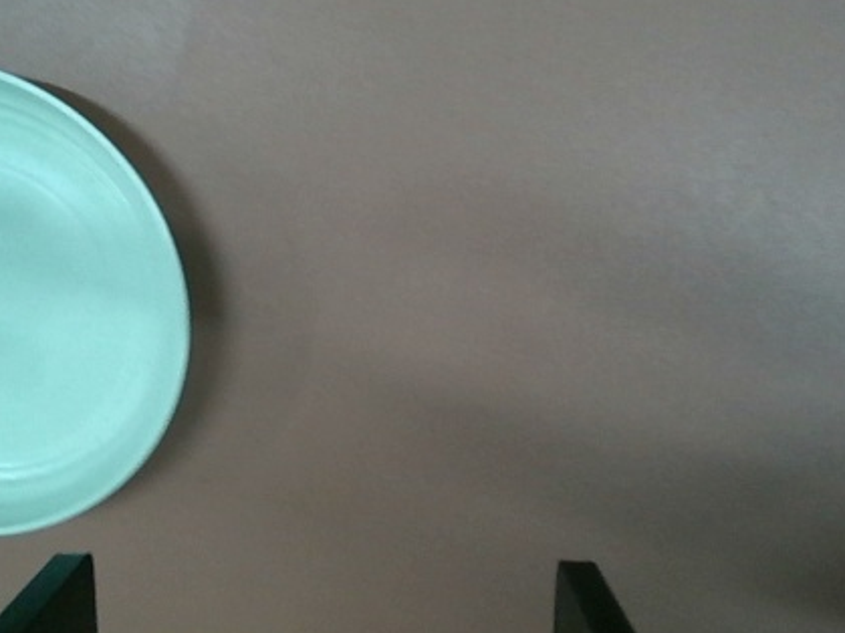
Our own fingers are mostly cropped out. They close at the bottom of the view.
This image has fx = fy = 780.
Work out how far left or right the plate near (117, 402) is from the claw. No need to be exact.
Just about 10 cm to the left.
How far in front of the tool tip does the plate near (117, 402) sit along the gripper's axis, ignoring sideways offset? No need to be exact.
17 cm or so.
